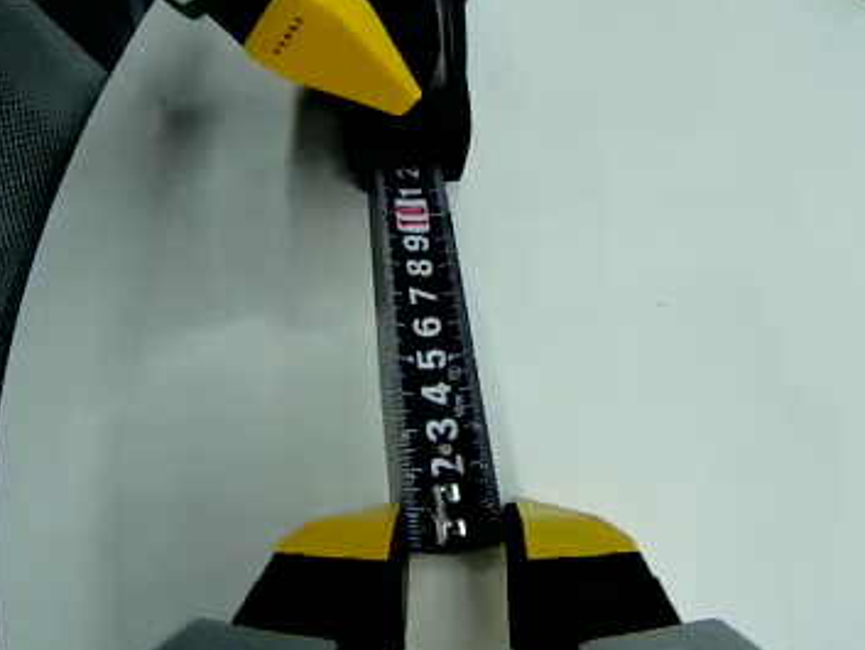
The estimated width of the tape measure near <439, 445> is 2.4 centimetres.
